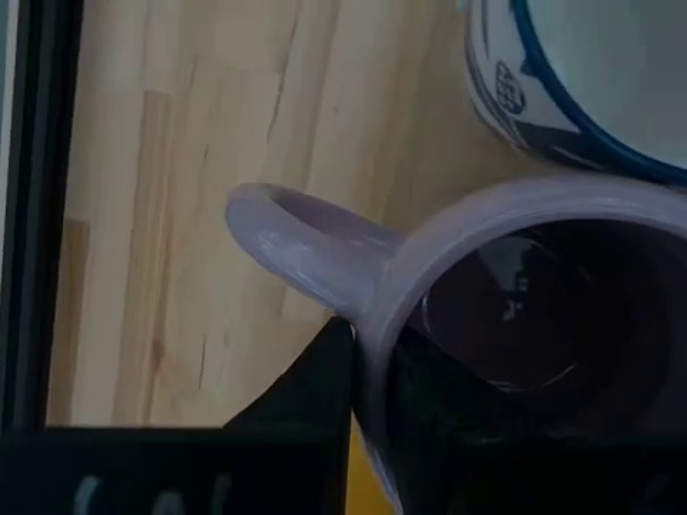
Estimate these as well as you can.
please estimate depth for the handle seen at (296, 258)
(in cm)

The camera is 8.1 centimeters from the handle seen at (296, 258).

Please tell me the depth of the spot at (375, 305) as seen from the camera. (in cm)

Estimated at 7.8 centimeters.

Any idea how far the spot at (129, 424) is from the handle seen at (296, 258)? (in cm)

About 23.4 centimeters.

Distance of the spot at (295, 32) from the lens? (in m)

Maybe 0.217 meters.

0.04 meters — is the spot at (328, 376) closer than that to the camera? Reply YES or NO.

NO

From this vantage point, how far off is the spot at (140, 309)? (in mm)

The depth is 251 millimeters.

